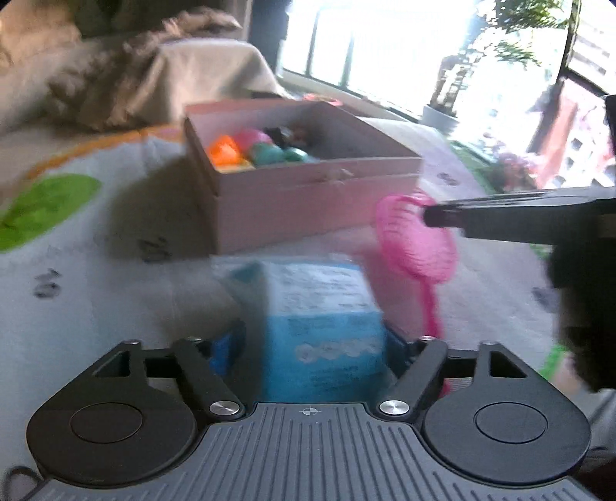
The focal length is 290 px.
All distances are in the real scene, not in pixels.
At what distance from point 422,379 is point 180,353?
7.6 cm

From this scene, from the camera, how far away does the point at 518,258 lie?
270 millimetres

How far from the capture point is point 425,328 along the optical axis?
7.30 inches

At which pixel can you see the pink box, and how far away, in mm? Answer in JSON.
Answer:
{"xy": [308, 200], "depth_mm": 217}

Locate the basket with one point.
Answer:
(415, 242)

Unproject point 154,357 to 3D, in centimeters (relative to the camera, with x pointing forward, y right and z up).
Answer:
(8.1, -5.1, -3.4)

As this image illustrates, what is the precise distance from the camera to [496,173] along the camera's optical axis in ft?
4.58

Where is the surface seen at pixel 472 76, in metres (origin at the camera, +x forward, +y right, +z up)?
(1.413, 1.089, 1.185)

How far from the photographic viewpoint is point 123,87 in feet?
1.52

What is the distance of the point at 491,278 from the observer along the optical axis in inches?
9.31

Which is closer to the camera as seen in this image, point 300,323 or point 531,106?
point 300,323

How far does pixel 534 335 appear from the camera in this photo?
186 mm

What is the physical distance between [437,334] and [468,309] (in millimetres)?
47

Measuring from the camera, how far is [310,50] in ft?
9.35

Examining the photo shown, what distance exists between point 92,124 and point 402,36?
2.63 metres

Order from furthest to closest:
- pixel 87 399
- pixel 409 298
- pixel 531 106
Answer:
pixel 531 106 → pixel 409 298 → pixel 87 399

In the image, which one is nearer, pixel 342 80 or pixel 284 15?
pixel 284 15

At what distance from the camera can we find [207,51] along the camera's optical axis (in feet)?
1.69

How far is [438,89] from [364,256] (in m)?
1.98
